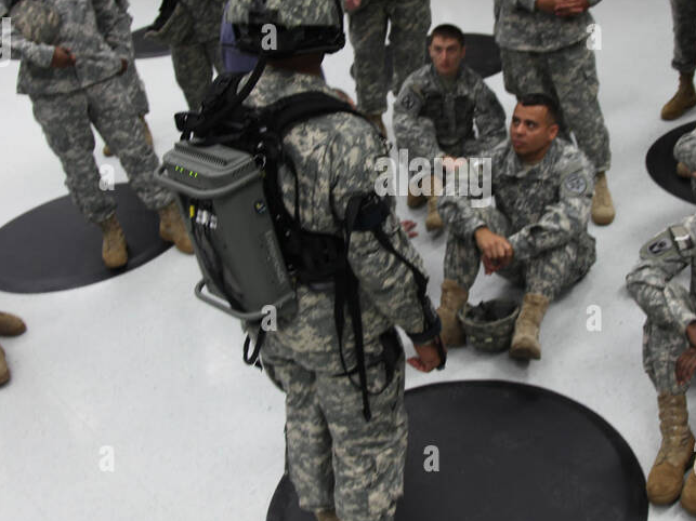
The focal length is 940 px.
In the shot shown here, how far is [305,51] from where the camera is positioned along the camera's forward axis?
7.17ft

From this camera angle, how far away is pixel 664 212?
417 centimetres

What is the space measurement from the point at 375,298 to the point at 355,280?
9 cm

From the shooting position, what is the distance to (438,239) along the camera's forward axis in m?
4.39

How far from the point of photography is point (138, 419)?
3.64 meters

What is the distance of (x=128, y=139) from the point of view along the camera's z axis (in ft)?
14.7

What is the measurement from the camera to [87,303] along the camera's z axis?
14.7 feet

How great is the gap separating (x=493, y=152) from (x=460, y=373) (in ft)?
3.00

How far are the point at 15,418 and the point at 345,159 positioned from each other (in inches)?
89.1

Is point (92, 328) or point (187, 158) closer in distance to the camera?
point (187, 158)

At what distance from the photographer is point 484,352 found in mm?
3567

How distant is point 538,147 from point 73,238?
107 inches

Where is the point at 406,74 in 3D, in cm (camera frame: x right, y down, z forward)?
(31, -99, 496)

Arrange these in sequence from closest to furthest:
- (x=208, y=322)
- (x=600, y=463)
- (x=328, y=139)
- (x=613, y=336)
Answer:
(x=328, y=139)
(x=600, y=463)
(x=613, y=336)
(x=208, y=322)

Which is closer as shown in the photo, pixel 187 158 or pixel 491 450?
pixel 187 158

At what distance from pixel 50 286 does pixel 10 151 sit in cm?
221

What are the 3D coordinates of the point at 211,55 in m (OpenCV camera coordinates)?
(-0.73, -1.10, 5.10)

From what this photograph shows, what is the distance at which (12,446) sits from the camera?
3.65 metres

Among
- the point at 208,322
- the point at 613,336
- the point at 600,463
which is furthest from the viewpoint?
the point at 208,322

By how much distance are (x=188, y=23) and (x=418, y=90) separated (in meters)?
1.43

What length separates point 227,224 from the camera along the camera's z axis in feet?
6.91

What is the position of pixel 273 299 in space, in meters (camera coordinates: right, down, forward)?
(-0.17, 0.09, 2.24)
